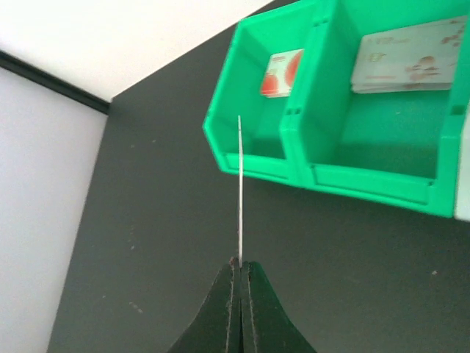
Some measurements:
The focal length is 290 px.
The pale card seen at x=407, y=62 is at a depth of 25.5 cm.
In this image, the depth of the surface at x=194, y=131 is roughly 48.5 cm.
The 3D distance between the surface at x=319, y=181 and the green bin seen at x=323, y=173 comes to 1.0 cm.
Taking the green bin seen at x=323, y=173 as the reference, the surface at x=87, y=137 is farther away by 55.3 cm.
Relative to the camera, the surface at x=31, y=39 is deeper than the red-marked card seen at x=279, y=74 by 26.0 cm.
Seen from the camera, the surface at x=28, y=223 lies at a depth of 68.2 cm.
Looking through the camera, the surface at x=62, y=183 is about 74.7 cm away.
